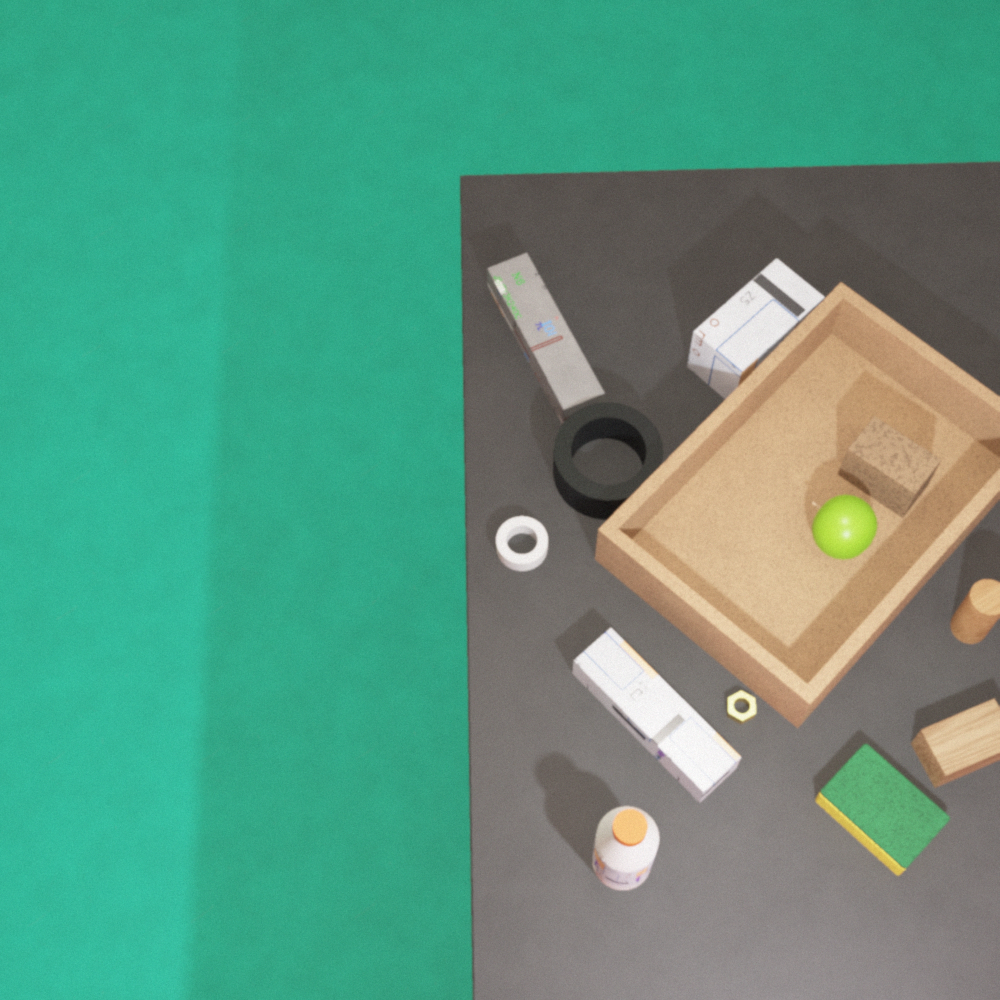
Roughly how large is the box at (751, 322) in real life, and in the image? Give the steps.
Actual span: about 14.5 cm
Endpoints: (699, 376), (798, 276)
Span in pixels = sqrt((798 - 699)^2 + (376 - 276)^2) = 141 px
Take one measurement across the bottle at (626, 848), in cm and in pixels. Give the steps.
Actual span: about 5.2 cm
Endpoints: (596, 838), (653, 857)
Span in pixels = sqrt((653 - 596)^2 + (857 - 838)^2) = 60 px
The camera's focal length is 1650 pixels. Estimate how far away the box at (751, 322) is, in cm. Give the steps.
Distance = focal length * actual span / span in pixels = 1650 * 14.5 / 141 = 169.7 cm
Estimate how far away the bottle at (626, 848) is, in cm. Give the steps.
Distance = focal length * actual span / span in pixels = 1650 * 5.2 / 60 = 143.0 cm
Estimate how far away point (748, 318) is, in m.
1.692
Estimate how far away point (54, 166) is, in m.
2.672
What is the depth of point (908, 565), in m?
1.652
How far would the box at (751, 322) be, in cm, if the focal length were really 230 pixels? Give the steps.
Distance = focal length * actual span / span in pixels = 230 * 14.5 / 141 = 23.7 cm
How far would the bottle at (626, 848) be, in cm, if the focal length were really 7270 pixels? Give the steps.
Distance = focal length * actual span / span in pixels = 7270 * 5.2 / 60 = 630.1 cm
